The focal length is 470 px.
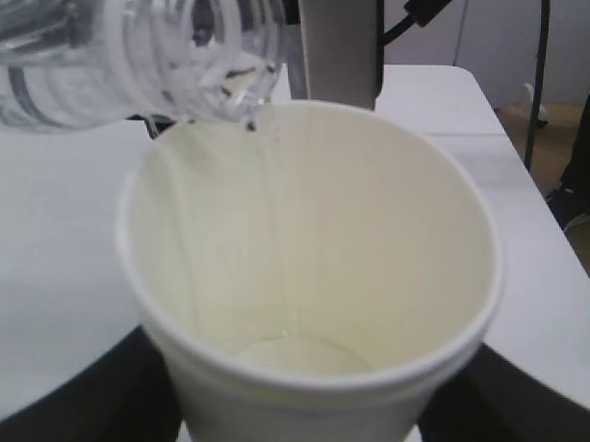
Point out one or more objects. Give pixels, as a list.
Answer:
- water (270,225)

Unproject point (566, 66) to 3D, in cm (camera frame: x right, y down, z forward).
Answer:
(100.4, -57.1, 176.3)

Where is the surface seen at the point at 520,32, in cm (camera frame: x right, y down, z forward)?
(77.5, -65.0, 163.7)

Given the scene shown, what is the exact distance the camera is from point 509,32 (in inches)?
64.48

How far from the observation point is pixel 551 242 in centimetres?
29.0

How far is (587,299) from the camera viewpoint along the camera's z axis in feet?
0.835

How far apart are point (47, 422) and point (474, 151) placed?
36.5cm

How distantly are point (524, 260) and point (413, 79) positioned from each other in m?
0.270

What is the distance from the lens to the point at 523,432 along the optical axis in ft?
0.210

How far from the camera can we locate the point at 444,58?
5.564 ft

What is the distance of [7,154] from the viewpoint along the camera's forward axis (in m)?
0.384

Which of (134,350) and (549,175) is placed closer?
(134,350)

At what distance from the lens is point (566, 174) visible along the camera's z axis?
1.333 metres

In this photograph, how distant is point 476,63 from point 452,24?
182 millimetres

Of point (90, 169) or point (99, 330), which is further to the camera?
point (90, 169)

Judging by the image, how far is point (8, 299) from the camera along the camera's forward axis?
0.848ft

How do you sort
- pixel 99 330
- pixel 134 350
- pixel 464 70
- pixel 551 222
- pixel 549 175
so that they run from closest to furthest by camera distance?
pixel 134 350 → pixel 99 330 → pixel 551 222 → pixel 464 70 → pixel 549 175

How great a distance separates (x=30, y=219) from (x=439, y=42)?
163.4cm
